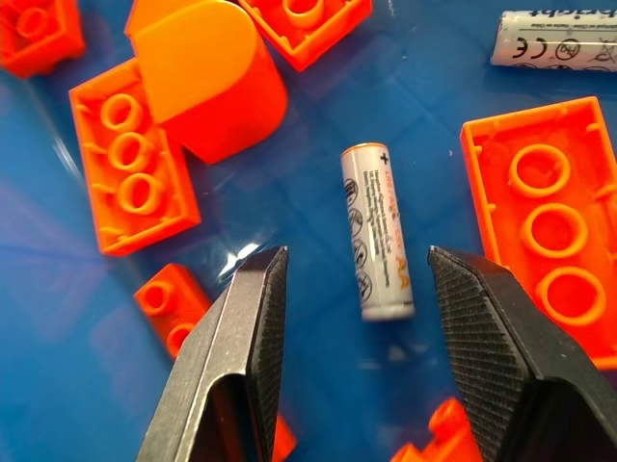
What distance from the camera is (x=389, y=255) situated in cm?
10.4

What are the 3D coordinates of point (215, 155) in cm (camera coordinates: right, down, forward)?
(-3.0, -2.6, 12.9)

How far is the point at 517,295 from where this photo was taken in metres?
0.071

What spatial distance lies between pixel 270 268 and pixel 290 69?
3.24 inches

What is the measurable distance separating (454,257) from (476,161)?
0.031 m

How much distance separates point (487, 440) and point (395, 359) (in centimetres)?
3.9

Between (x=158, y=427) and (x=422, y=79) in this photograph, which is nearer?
(x=158, y=427)

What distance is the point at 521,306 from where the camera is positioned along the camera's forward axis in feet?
0.226

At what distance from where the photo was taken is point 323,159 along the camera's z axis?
126 mm

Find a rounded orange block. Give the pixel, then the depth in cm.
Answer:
[210,78], 10.3 cm

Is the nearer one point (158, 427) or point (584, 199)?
point (158, 427)

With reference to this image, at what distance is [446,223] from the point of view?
113mm

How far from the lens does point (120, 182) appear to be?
0.123 metres

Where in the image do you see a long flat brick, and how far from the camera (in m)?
[546, 221], 0.098 m

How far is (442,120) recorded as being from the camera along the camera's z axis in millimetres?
120

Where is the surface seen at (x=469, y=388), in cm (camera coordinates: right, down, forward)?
(3.4, 3.3, 7.8)

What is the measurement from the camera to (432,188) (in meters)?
0.117

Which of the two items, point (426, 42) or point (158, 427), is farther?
point (426, 42)
